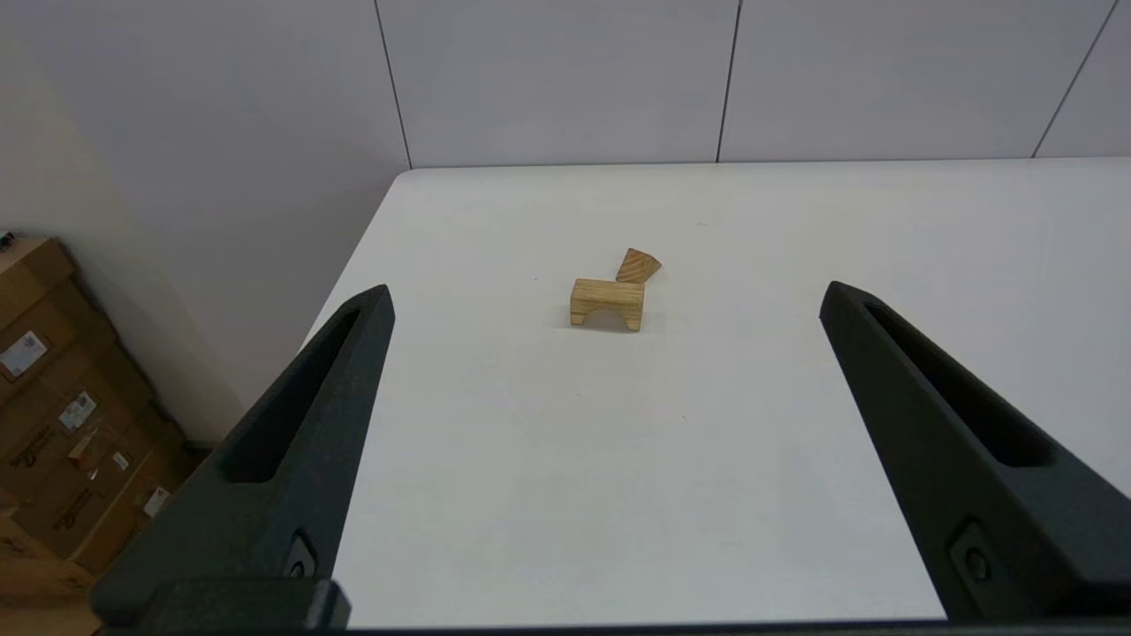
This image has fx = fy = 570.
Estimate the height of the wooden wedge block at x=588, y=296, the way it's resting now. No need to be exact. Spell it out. Three centimetres
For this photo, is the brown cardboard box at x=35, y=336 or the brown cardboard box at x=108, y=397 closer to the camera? The brown cardboard box at x=35, y=336
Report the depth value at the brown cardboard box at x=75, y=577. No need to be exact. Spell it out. Ninety-seven centimetres
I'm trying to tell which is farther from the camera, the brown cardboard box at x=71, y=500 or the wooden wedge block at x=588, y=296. The brown cardboard box
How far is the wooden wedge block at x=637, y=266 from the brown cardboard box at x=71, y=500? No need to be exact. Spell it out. One hundred five centimetres
